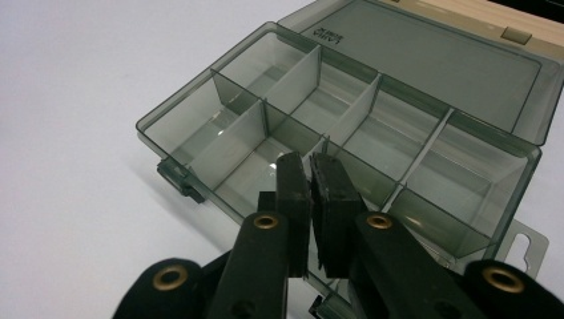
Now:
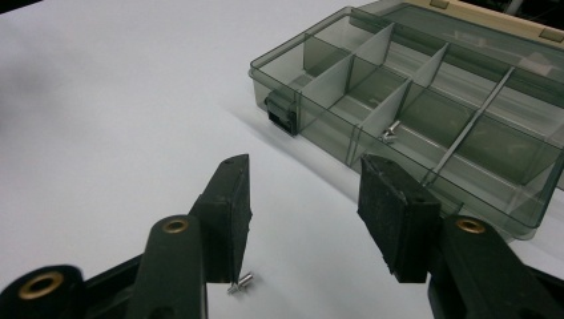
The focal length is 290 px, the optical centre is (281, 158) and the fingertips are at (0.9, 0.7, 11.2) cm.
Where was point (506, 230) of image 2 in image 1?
out of view
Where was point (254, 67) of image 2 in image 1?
[139, 129]
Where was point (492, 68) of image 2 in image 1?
[432, 105]
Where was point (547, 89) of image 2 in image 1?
[491, 134]
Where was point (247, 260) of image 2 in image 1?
out of view
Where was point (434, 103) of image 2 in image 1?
[355, 164]
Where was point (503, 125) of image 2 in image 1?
[428, 203]
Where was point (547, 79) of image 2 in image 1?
[488, 124]
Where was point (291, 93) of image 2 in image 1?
[179, 169]
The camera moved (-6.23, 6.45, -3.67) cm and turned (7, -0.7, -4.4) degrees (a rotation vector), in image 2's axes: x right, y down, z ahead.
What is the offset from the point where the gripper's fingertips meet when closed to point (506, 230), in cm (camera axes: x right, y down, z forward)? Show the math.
Match in image 1: out of view, so can't triangulate
Depth by eye ≈ 13.7 cm
Right of the camera = (x − centre x) × depth / focal length = (506 − 281) × 13.7 / 290 = 10.6 cm
Down from the camera = (y − centre y) × depth / focal length = (230 − 158) × 13.7 / 290 = 3.4 cm
From the fingertips = (right, down, depth) − fingertips = (10.6, 3.4, 13.7) − (0.9, 0.7, 11.2) = (9.7, 2.7, 2.5) cm
Would closing now pinch that exact spot? no
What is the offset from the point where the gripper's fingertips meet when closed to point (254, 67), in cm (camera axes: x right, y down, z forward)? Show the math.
Match in image 1: (139, 129)
Lens distortion: small
Without the rotation = (139, 129) rotated by (-7, 0.7, 4.4) degrees = (146, 154)
Parallax in x = 146 − 254 = -108 px
Pixels from centre = 146 − 281 = -135 px
Depth = (focal length × move right − pixels from centre × move ahead) / parallax = (290 × (-6.23) − (-135) × (-3.67)) / (-108) = (-1806.7 − 495.45) / (-108) = -2302.15 / (-108) = 21.3 cm
Right of the camera = (x − centre x) × depth / focal length = (254 − 281) × 21.3 / 290 = -2.0 cm
Down from the camera = (y − centre y) × depth / focal length = (67 − 158) × 21.3 / 290 = -6.7 cm
From the fingertips = (right, down, depth) − fingertips = (-2.0, -6.7, 21.3) − (0.9, 0.7, 11.2) = (-2.9, -7.4, 10.1) cm
Would closing now pinch that exact spot? no
